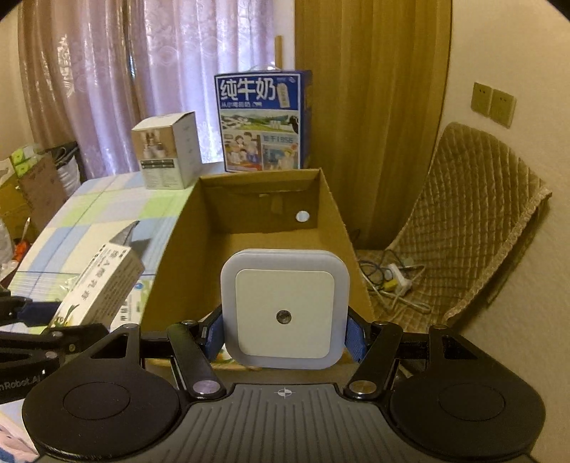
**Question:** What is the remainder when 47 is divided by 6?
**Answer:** 5

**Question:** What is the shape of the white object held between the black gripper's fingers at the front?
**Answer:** It is a square with rounded corners.

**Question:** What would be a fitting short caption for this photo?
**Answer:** Robot gripper at a packing table

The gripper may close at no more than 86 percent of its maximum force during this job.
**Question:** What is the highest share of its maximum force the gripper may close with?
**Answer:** 86 percent

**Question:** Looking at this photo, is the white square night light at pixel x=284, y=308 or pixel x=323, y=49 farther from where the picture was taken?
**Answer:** It would be pixel x=323, y=49.

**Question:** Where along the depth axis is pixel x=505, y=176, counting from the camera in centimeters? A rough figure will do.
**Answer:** Around 44 cm.

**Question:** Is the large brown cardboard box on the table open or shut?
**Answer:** Open

